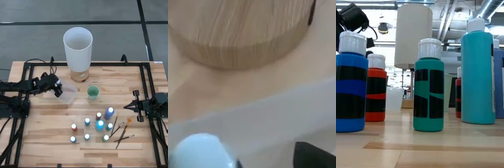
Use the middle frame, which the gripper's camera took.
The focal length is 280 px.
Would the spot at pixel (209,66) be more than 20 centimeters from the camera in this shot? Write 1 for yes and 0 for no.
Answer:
1
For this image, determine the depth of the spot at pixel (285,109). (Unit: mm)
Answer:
I'd say 229 millimeters.
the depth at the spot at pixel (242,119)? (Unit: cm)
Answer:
About 22.4 centimeters from the camera.
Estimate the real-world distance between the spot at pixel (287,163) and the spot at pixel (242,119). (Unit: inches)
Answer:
Around 1.9 inches, point to point.
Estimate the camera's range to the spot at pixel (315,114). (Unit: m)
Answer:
That's 0.226 meters.
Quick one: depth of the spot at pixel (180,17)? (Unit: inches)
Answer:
Roughly 9.5 inches.
